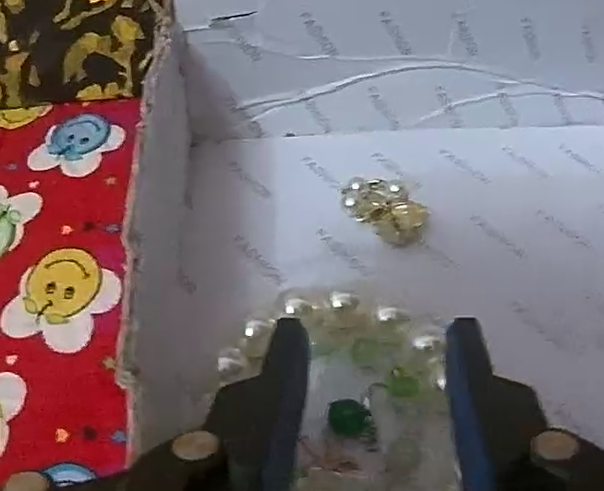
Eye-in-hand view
<question>Work out how far pixel (442, 220) is from the camera's viewpoint. No need to be exact. Spell it out.</question>
<answer>Nineteen centimetres</answer>
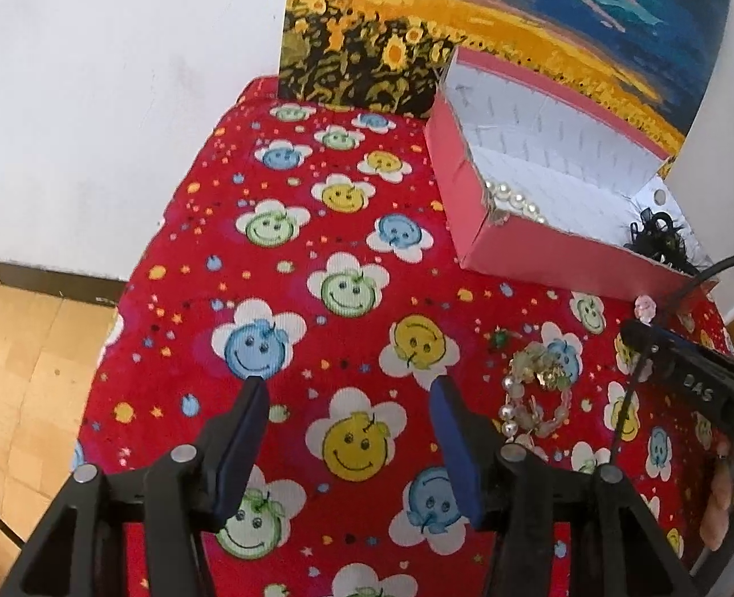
<question>Work out how far pixel (526, 403) is from the camera's viewpoint. No need to be exact. Spell it out.</question>
<answer>Fifteen centimetres</answer>
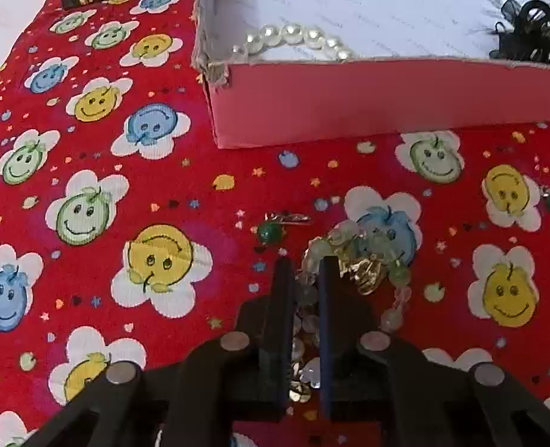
<question>Work out how far pixel (384, 35) is from the camera's viewpoint. No need to be exact. Spell it out.</question>
<answer>Twenty centimetres</answer>
